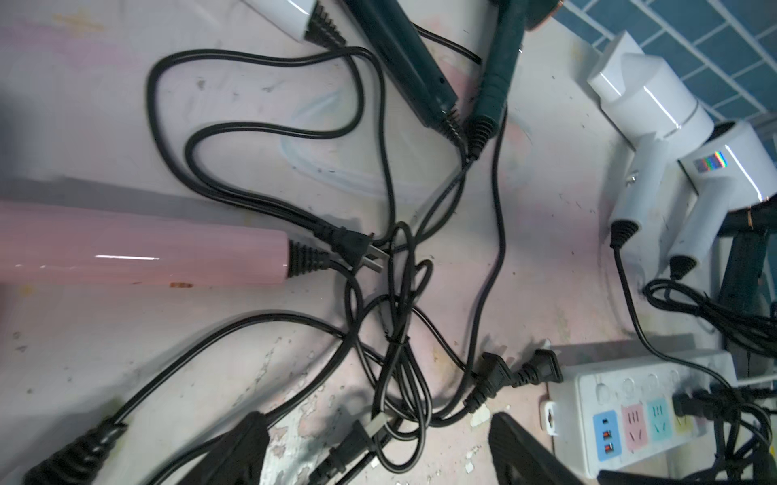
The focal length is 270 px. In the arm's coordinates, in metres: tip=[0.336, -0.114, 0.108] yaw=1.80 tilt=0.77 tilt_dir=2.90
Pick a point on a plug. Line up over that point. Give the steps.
Plug: at (360, 441)
Spot straight below the gripper: (328, 374)
Offset right in the picture: about 0.020 m
Offset up in the picture: about -0.037 m
Picture right, in the arm's axes = (cos(yaw), sin(yaw)) = (cos(1.80), sin(1.80)) = (-0.227, 0.974)
Picture up, in the arm's axes = (-sin(yaw), cos(yaw)) = (-0.974, -0.227)
Move = offset right * picture right + offset up * picture up = 0.020 * (-0.227, 0.974) + (-0.037) * (-0.974, -0.227) = (0.031, 0.028) m
Target = tip + move = (0.336, -0.114) + (0.031, 0.028) = (0.367, -0.086) m
Distance to move = sqrt(0.031^2 + 0.028^2) = 0.042 m
Lined up to begin with (within 0.02 m)? 0.042 >= 0.02, so no
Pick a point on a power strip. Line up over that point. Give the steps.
Power strip: at (611, 421)
Spot straight below the gripper: (328, 374)
Offset right in the picture: about 0.247 m
Offset up in the picture: about -0.050 m
Picture right, in the arm's axes = (cos(yaw), sin(yaw)) = (cos(1.80), sin(1.80)) = (-0.227, 0.974)
Picture up, in the arm's axes = (-sin(yaw), cos(yaw)) = (-0.974, -0.227)
Move = offset right * picture right + offset up * picture up = 0.247 * (-0.227, 0.974) + (-0.050) * (-0.974, -0.227) = (-0.007, 0.252) m
Target = tip + move = (0.336, -0.114) + (-0.007, 0.252) = (0.329, 0.138) m
Distance to move = sqrt((-0.007)^2 + 0.252^2) = 0.252 m
Lined up to begin with (within 0.02 m)? 0.252 >= 0.02, so no
